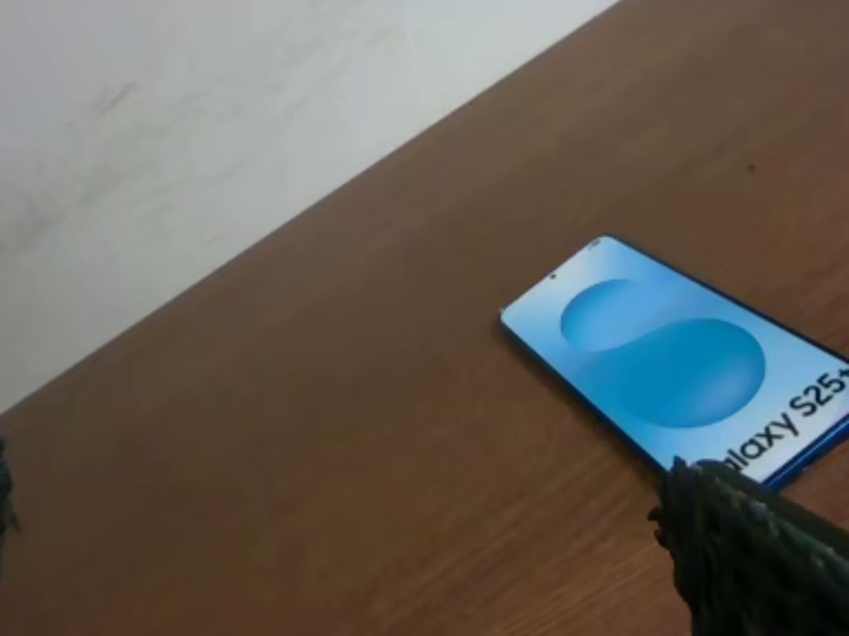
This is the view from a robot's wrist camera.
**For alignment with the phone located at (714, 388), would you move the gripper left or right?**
right

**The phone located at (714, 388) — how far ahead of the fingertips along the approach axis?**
about 14.9cm

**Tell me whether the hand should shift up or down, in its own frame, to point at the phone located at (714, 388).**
down

